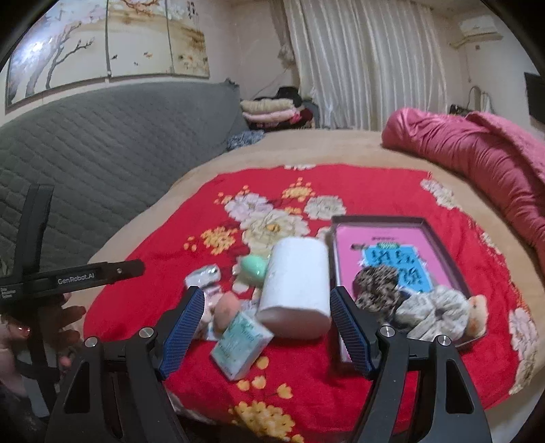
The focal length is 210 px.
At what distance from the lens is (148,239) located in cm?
49.8

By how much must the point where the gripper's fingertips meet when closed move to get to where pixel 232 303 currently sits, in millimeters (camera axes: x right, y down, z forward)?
(-49, 55, 134)

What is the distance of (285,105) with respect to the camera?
5.644 feet

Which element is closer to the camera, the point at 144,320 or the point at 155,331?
the point at 155,331

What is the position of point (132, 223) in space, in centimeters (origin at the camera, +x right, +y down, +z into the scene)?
(-49.3, -3.7, 64.2)

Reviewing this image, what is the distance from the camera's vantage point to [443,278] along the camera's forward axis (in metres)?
0.27

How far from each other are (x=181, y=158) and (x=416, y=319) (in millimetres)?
1124

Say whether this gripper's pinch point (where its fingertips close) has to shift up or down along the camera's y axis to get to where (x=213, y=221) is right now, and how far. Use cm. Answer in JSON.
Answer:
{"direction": "up", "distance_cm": 6.8}

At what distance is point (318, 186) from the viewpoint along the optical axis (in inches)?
24.57

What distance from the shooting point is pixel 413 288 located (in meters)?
0.27

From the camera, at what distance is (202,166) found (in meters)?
1.07

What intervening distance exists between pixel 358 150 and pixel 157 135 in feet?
3.33

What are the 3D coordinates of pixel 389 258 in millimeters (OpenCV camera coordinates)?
(219, 46, 335)

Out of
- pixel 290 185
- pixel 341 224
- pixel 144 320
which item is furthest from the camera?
pixel 290 185

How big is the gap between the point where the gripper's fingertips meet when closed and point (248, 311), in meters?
0.17

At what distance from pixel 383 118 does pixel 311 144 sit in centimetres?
196.3

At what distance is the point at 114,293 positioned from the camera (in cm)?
33.5

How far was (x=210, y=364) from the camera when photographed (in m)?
0.23

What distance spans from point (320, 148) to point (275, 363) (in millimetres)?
1066

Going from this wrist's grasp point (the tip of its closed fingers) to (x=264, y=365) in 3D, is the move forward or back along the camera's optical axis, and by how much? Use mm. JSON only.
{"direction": "forward", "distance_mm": 93}

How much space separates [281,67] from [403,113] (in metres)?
2.11

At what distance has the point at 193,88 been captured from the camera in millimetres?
1090

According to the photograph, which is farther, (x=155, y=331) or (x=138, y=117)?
(x=138, y=117)

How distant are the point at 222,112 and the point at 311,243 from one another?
1495 mm

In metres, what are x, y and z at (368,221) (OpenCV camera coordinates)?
(0.211, -0.026, 0.411)

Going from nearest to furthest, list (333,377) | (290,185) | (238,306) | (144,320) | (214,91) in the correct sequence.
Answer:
(333,377) < (238,306) < (144,320) < (290,185) < (214,91)

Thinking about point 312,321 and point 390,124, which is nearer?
point 312,321
